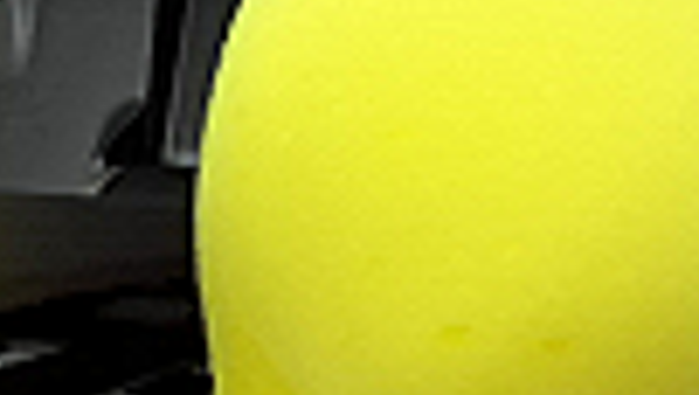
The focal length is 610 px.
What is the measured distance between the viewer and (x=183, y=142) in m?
0.480

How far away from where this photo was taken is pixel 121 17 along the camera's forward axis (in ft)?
1.582

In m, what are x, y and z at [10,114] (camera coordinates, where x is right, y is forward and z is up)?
(-0.293, 0.504, 0.072)

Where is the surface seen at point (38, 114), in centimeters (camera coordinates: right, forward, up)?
(-26.4, 49.6, 7.1)

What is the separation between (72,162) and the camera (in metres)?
0.480

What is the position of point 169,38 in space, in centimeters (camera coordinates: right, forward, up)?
(-14.8, 48.8, 13.0)

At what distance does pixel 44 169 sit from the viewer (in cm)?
48.8

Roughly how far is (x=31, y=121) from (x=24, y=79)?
3.9 centimetres

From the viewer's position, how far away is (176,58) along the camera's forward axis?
0.494 m

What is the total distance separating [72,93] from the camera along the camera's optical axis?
0.488 metres

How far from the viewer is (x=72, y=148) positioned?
0.482 metres

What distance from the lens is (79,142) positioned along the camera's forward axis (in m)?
0.481

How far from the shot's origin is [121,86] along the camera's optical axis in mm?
474
